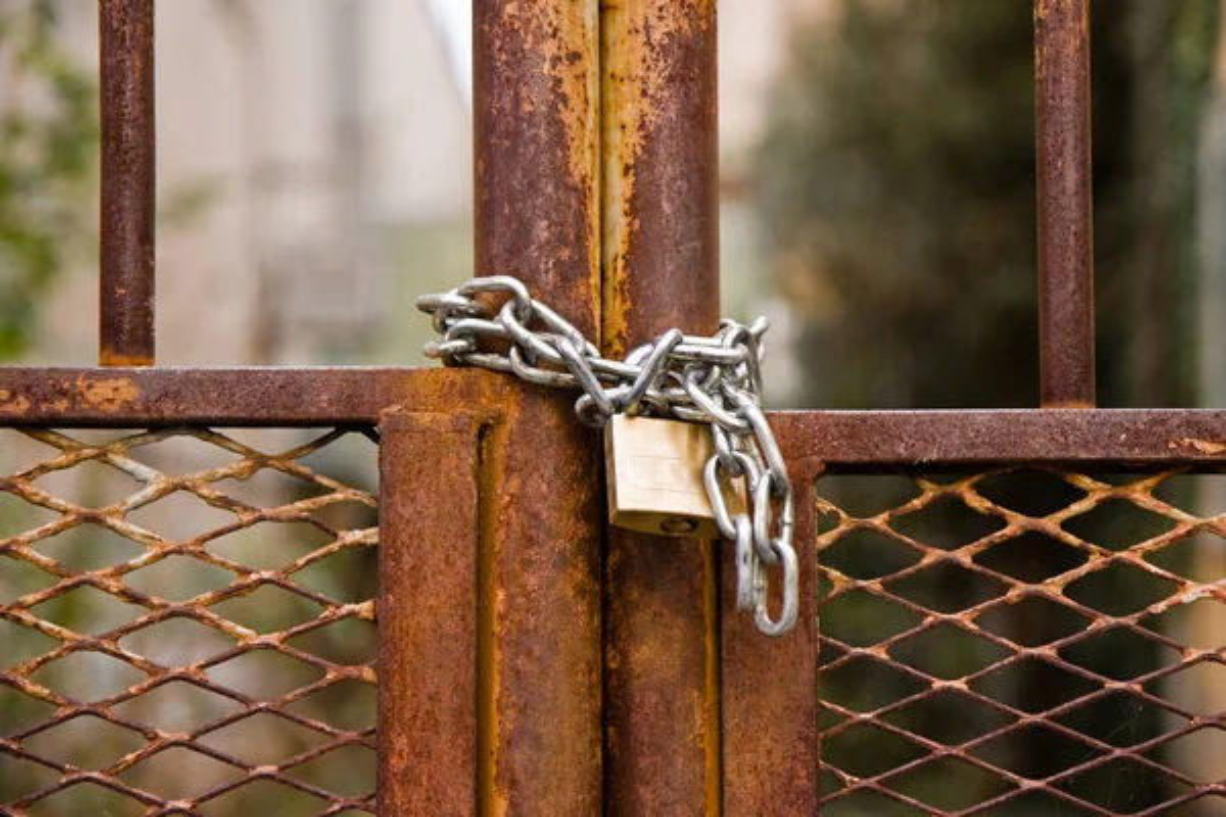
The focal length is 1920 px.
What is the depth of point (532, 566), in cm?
67.8
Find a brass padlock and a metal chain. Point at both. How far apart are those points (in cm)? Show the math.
Brass padlock: at (663, 476), depth ≈ 63.1 cm
Metal chain: at (650, 395), depth ≈ 64.1 cm
Offset in the image plane ≈ 2.7 cm
Depth offset = 64.1 - 63.1 = 1.0 cm
Distance = √(offset in the image plane² + depth offset²) = √(2.7² + 1.0²) = 2.9 cm
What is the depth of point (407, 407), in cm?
67.7
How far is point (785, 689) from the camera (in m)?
0.684
